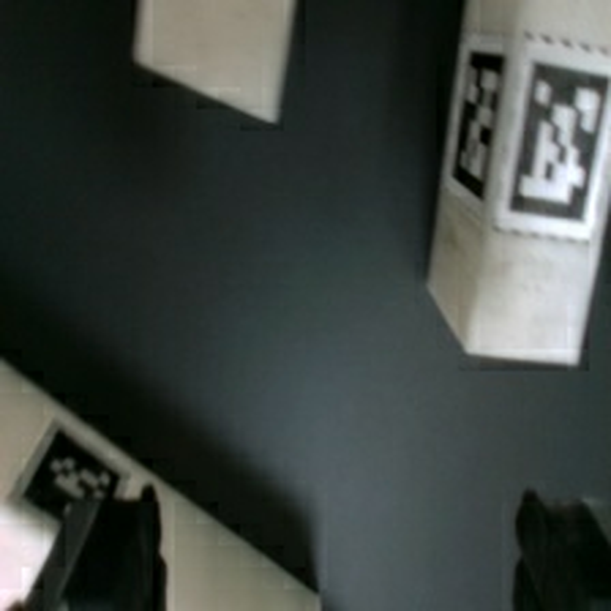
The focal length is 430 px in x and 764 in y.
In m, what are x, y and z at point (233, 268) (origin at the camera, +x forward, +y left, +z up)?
(0.132, 0.024, 0.006)

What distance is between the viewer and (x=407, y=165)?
131 millimetres

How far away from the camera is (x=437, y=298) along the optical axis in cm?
13.3

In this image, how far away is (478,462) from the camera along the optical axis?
15.2 cm

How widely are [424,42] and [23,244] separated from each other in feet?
0.397

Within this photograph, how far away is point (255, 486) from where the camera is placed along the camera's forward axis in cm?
14.7

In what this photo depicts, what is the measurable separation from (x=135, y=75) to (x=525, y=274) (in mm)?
110

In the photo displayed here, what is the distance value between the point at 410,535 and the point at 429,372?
36 mm

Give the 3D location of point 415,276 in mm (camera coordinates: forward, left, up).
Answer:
(137, -34, 4)

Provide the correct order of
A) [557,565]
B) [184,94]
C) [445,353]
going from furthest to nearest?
[445,353], [184,94], [557,565]

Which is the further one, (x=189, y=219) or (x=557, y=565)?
(x=189, y=219)

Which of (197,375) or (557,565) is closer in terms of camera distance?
(557,565)

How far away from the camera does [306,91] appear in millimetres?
124

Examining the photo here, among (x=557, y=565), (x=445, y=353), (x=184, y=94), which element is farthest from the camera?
(x=445, y=353)

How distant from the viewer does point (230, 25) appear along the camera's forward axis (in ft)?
0.304

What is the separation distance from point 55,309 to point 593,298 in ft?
0.563

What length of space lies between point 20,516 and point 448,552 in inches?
5.30

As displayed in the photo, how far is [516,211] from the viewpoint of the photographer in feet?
0.363

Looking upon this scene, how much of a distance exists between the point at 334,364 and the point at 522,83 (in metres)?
0.070

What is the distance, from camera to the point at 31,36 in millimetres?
116

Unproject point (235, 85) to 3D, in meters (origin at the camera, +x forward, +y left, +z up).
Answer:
(0.095, 0.016, 0.027)

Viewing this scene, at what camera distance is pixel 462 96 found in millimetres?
125
